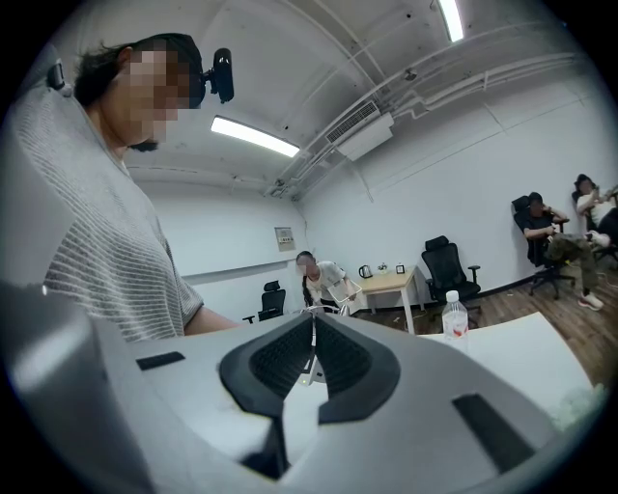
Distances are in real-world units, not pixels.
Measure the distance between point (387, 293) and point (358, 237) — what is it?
1.162 m

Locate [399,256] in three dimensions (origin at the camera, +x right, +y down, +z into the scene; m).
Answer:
(1.449, 0.208, 2.203)

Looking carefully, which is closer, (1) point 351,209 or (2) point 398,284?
(2) point 398,284

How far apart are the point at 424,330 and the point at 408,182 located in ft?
7.115

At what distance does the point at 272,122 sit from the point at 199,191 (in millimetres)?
1713

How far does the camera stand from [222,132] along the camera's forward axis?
4.103 feet

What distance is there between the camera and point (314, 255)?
11.453 ft

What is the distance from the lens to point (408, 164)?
6.340ft

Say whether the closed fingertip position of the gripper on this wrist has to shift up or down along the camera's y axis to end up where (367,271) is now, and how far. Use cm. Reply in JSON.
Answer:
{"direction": "down", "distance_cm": 41.8}

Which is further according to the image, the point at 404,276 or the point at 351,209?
the point at 351,209

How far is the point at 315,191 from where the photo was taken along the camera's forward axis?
3373 mm

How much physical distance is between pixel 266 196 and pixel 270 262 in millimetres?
1496

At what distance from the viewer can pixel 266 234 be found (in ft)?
9.413

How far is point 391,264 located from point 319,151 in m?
2.350

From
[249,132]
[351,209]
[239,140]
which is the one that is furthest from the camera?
[351,209]

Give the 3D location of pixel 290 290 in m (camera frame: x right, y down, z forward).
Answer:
(-0.452, 0.990, 2.946)

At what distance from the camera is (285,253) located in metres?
3.071

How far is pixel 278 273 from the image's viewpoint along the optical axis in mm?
2881

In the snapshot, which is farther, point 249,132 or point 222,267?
point 222,267

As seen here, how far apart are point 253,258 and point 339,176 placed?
2390 millimetres

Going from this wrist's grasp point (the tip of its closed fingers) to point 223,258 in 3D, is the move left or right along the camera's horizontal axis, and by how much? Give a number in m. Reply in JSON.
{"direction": "left", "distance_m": 1.449}

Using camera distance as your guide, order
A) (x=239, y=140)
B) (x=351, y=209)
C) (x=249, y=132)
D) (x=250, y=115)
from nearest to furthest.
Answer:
1. (x=249, y=132)
2. (x=250, y=115)
3. (x=239, y=140)
4. (x=351, y=209)

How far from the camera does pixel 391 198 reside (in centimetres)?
222.4

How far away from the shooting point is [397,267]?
1898 mm

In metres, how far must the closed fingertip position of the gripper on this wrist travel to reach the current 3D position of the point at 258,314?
2.555

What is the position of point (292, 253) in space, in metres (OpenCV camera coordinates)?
(-0.435, 0.213, 3.191)

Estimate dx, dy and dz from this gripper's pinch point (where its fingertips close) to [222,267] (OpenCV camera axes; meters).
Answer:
(-1.439, 0.339, 2.029)
